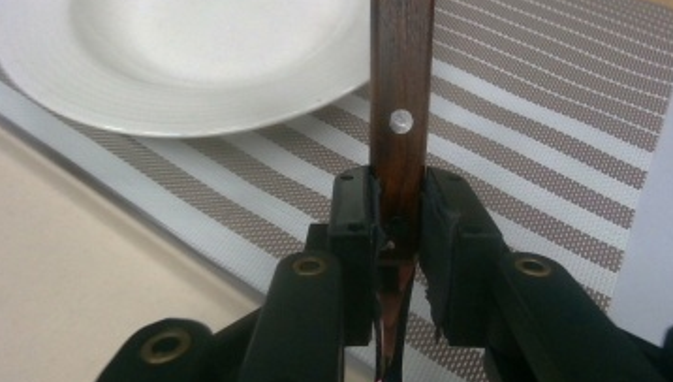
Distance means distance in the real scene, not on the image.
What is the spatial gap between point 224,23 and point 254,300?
0.155 metres

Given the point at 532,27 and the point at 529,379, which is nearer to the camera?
the point at 529,379

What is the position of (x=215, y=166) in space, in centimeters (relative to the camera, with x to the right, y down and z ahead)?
(-5.5, -1.1, 19.0)

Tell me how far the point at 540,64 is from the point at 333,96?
0.423 feet

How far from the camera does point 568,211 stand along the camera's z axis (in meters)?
0.175

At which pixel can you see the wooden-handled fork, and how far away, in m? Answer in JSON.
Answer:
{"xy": [397, 89], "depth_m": 0.082}

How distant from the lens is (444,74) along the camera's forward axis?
213 millimetres

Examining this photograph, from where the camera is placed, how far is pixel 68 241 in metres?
0.173

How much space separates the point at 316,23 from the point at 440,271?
180mm

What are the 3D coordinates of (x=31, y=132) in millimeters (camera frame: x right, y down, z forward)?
(-147, -28, 203)

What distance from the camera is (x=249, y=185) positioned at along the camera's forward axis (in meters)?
0.185

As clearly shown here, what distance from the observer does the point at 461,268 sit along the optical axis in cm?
7.2

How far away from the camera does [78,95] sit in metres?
0.172

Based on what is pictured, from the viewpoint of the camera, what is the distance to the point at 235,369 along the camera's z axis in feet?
0.211

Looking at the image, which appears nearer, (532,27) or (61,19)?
(61,19)

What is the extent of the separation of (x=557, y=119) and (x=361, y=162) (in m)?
0.101

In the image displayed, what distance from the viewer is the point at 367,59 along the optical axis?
0.572 ft

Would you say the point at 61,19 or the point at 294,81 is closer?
the point at 294,81
